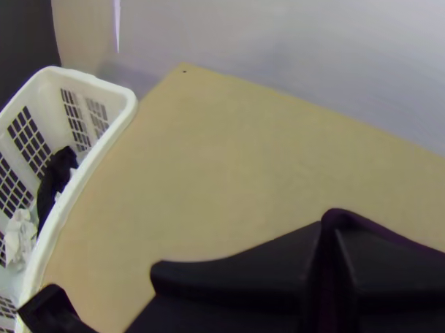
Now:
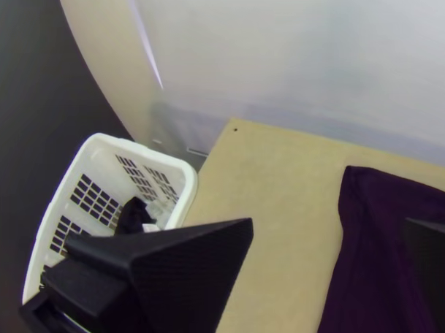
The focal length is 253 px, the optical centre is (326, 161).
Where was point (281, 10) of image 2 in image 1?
out of view
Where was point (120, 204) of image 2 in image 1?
[51, 152]
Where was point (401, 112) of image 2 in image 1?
[345, 85]
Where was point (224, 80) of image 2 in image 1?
[180, 38]
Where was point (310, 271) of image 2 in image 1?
[242, 203]
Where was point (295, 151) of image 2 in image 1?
[239, 96]
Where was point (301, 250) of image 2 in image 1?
[234, 181]
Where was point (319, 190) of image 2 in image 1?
[259, 129]
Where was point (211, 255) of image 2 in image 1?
on the gripper
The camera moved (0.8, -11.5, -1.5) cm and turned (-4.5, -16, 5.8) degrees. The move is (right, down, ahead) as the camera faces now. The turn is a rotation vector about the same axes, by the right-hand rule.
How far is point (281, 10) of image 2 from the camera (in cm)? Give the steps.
In image 1: out of view, so can't triangulate
Depth by eye ~ 39.1 cm
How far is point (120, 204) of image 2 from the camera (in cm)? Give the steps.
In image 1: (51, 152)
Lens distortion: too large to triangulate
Depth by eye ~ 53.0 cm
